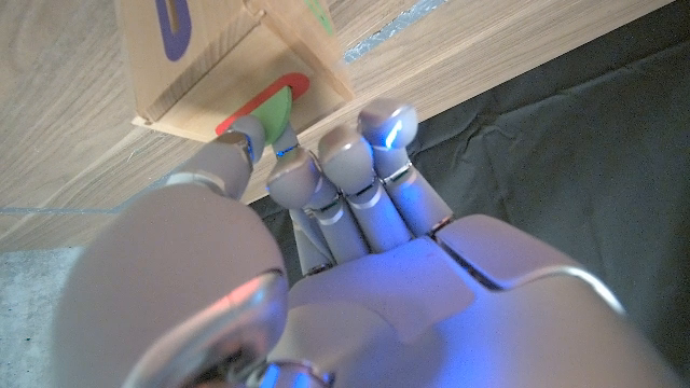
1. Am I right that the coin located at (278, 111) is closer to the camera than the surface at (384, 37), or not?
Yep
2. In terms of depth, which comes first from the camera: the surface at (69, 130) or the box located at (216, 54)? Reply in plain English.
In the depth comparison of the surface at (69, 130) and the box located at (216, 54), the closer one is the box located at (216, 54).
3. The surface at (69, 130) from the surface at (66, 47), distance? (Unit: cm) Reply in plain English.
The real-world distance between the surface at (69, 130) and the surface at (66, 47) is approximately 10.5cm.
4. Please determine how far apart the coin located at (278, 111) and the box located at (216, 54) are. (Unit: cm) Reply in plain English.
The box located at (216, 54) lies at a distance from the coin located at (278, 111) of about 3.4cm.
